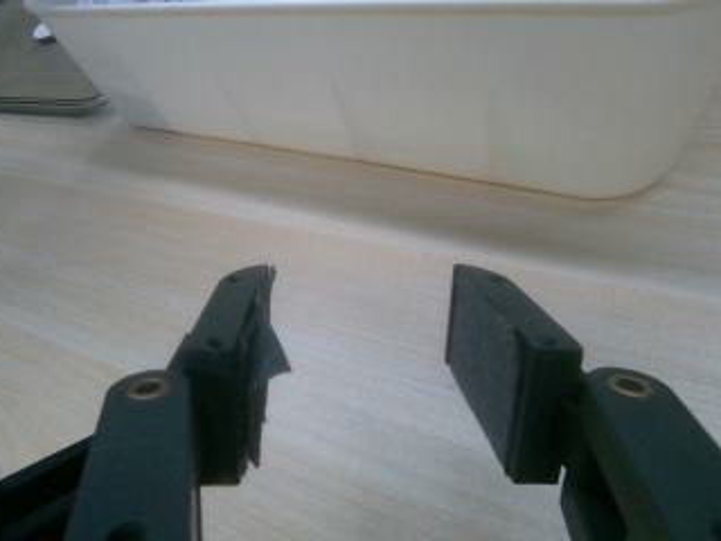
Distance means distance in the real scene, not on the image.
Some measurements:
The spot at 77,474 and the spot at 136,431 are 14 mm apart.
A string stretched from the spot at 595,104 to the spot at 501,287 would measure 85 mm.
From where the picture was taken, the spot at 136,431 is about 58 mm away.
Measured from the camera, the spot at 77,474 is 62 mm away.
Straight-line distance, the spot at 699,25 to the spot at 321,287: 132 mm.
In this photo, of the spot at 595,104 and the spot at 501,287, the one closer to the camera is the spot at 501,287.
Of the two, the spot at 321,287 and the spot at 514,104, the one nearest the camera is the spot at 514,104.
